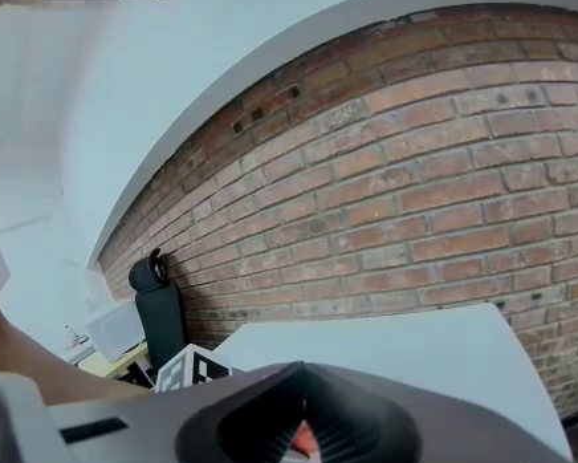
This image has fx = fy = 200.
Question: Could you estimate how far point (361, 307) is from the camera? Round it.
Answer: approx. 48 centimeters

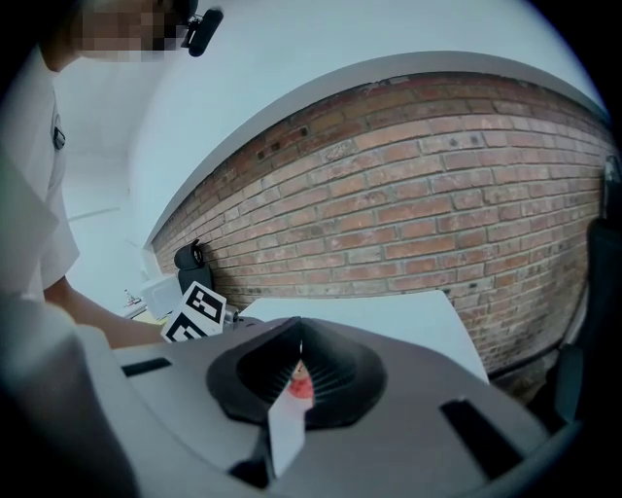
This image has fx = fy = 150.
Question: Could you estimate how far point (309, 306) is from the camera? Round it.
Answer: approx. 54 centimeters

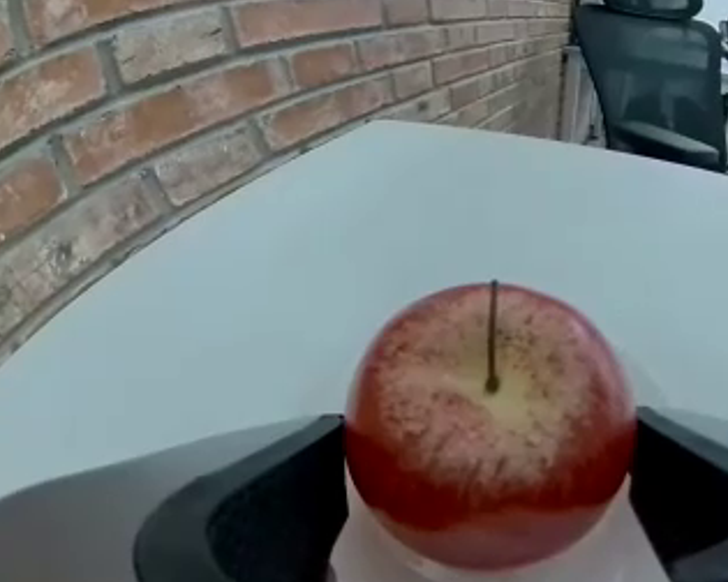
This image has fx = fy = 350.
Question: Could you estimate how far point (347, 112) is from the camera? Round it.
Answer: approx. 45 centimeters

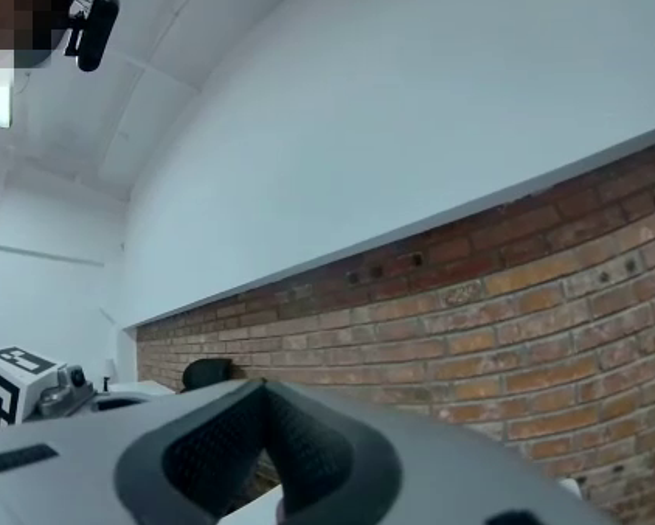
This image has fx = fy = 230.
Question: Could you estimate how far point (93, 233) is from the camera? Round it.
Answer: approx. 158 centimeters

